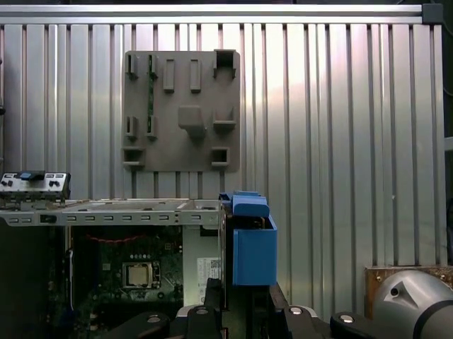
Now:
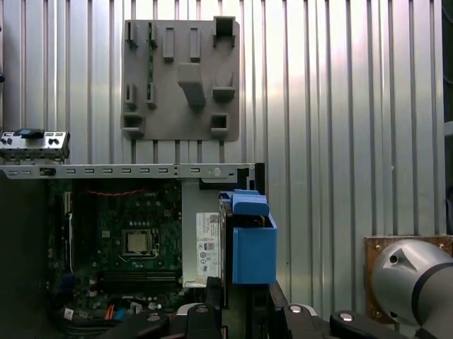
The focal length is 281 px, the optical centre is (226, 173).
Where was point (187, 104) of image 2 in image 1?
[187, 136]
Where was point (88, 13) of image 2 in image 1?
[89, 42]
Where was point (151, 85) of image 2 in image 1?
[152, 117]
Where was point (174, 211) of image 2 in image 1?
[175, 246]
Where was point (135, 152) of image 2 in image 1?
[136, 182]
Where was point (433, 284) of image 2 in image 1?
[435, 322]
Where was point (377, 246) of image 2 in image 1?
[378, 278]
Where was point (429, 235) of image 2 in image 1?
[430, 265]
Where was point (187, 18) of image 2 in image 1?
[188, 48]
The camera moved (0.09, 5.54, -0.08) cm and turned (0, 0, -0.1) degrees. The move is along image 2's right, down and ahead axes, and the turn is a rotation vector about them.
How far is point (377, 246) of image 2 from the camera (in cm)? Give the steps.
In image 1: (378, 278)
Lens distortion: small
Without the rotation = (378, 278) rotated by (0, 0, 0.1) degrees = (378, 278)
Parallax in y = 278 − 246 = 32 px
Pixels from centre = 278 − 173 = 105 px
Depth = (focal length × move down − pixels from centre × move ahead) / parallax = (281 × 5.54 − 105 × (-0.08)) / 32 = (1556.74 − (-8.4)) / 32 = 1565.14 / 32 = 48.9 cm
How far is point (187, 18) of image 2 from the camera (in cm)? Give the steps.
In image 1: (188, 48)
Lens distortion: small
Without the rotation = (188, 48) rotated by (0, 0, 0.1) degrees = (188, 48)
Parallax in y = 48 − 18 = 30 px
Pixels from centre = 48 − 173 = -125 px
Depth = (focal length × move down − pixels from centre × move ahead) / parallax = (281 × 5.54 − (-125) × (-0.08)) / 30 = (1556.74 − 10) / 30 = 1546.74 / 30 = 51.6 cm
